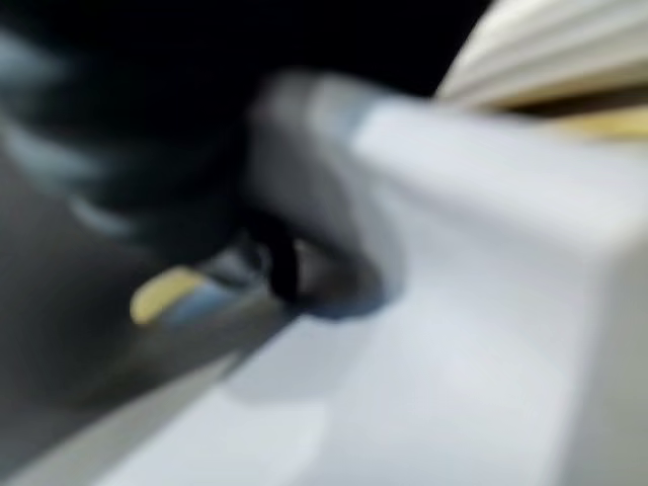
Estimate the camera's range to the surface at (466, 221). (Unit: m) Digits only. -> 0.084
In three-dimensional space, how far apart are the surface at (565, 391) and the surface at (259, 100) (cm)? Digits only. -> 10.8
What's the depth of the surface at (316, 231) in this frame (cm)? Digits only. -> 9.1
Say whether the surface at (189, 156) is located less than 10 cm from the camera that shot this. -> yep
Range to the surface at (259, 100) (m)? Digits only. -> 0.075
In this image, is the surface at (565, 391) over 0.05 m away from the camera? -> yep
